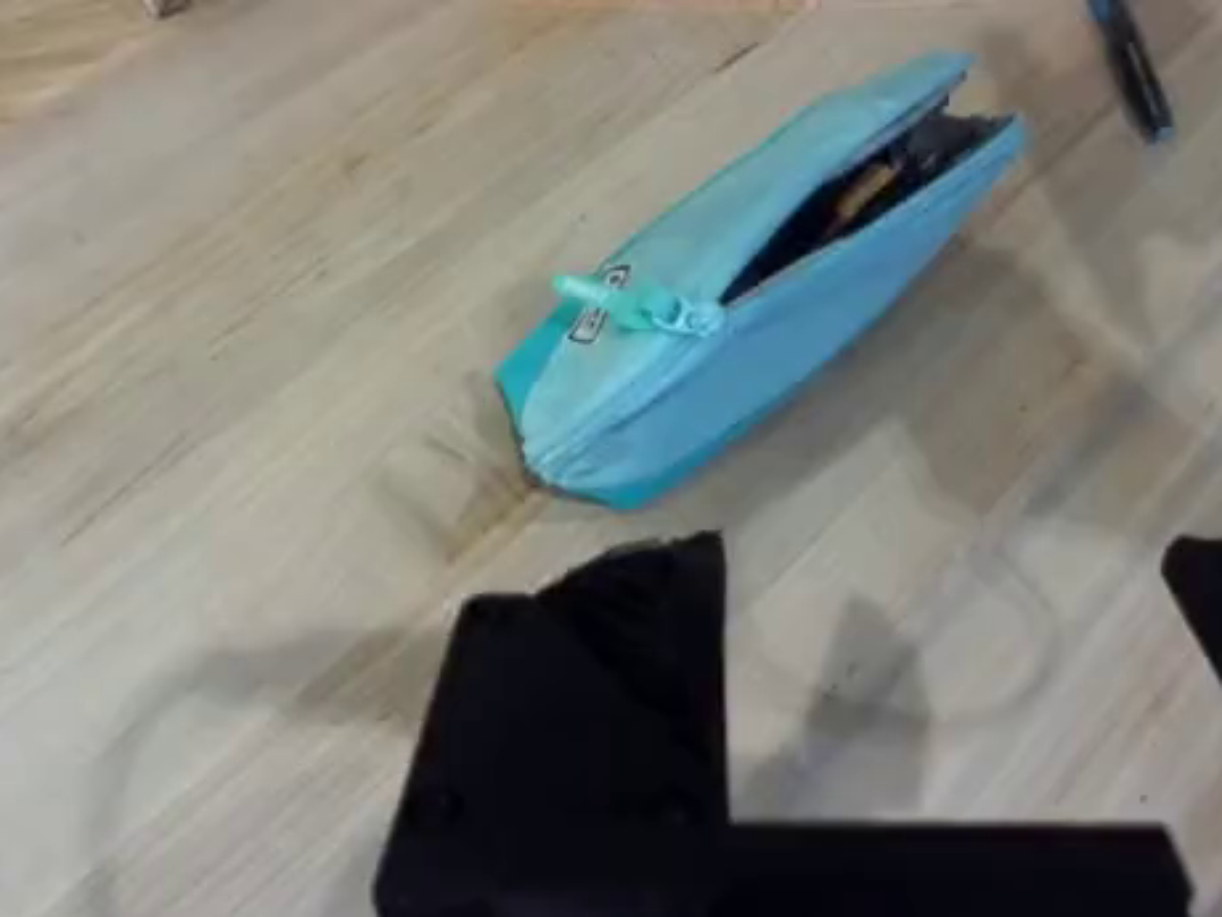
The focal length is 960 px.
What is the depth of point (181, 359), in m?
0.351
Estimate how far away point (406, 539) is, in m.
0.358
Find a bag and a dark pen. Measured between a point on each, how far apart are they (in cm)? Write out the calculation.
Bag: pixel (746, 287), depth ≈ 32.3 cm
Dark pen: pixel (1127, 56), depth ≈ 49.0 cm
Gap in the image plane ≈ 24.8 cm
Depth gap = 49.0 - 32.3 = 16.7 cm
Distance = √(gap in the image plane² + depth gap²) = √(24.8² + 16.7²) = 29.9 cm
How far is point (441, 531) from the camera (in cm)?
36.1
